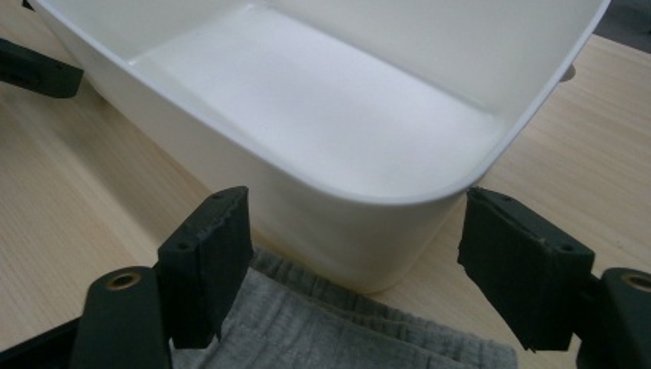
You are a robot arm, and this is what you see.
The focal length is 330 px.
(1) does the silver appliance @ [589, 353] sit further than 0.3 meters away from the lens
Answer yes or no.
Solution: silver appliance not visible
